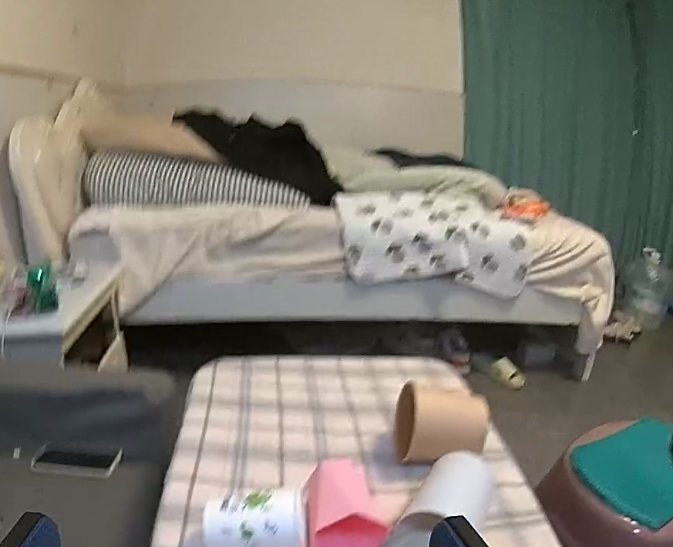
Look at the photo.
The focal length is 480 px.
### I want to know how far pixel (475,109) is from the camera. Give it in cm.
295.3 cm.

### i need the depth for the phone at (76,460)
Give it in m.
0.700 m.

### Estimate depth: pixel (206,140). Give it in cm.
167.1 cm.

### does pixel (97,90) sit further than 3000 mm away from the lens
No.

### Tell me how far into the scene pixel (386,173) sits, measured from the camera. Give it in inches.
76.3 in.

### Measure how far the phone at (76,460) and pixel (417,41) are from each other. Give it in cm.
295.1 cm.

